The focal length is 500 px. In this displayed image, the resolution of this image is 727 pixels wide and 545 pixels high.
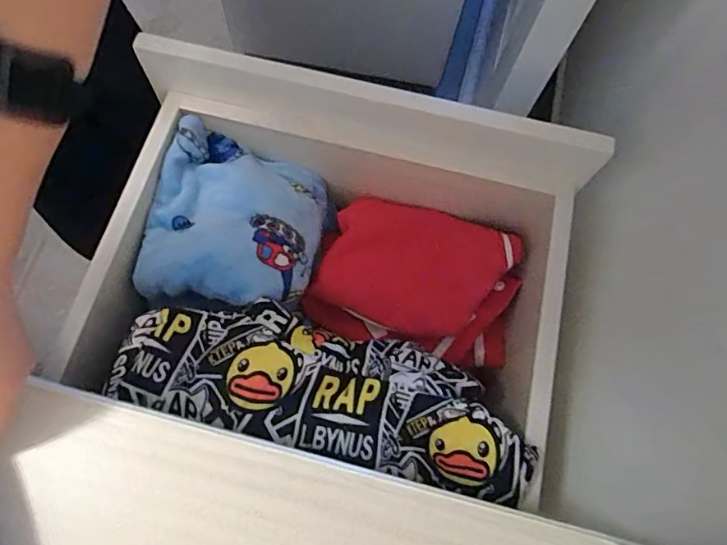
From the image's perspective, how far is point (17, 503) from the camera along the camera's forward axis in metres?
0.33

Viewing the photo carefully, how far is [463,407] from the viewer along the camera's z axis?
0.43m

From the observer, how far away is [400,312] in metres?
0.59

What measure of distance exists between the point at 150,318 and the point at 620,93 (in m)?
0.65

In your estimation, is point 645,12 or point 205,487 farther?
point 645,12

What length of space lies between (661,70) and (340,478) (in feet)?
1.87

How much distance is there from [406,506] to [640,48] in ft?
1.99

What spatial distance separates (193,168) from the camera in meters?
0.55

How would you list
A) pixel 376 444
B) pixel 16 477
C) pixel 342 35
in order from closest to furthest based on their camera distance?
pixel 16 477 < pixel 376 444 < pixel 342 35

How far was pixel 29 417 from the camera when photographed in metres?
0.34

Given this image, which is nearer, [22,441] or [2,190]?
[2,190]

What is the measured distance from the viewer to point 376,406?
17.90 inches

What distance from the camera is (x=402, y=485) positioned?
0.35 metres

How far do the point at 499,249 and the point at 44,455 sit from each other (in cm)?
47.3

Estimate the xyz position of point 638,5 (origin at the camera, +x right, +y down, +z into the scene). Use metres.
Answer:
(0.339, -0.330, 0.634)

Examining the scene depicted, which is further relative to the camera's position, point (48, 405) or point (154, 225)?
point (154, 225)

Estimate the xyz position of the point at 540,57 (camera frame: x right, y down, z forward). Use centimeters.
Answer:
(18.6, -22.6, 53.5)

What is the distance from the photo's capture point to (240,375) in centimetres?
44.3

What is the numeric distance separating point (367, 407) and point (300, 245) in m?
0.19

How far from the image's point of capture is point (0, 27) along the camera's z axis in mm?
243

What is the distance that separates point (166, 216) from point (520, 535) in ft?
1.43

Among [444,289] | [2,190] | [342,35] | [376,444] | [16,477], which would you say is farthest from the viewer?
[342,35]

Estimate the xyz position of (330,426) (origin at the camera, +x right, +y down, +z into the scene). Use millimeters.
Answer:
(-30, 137, 446)
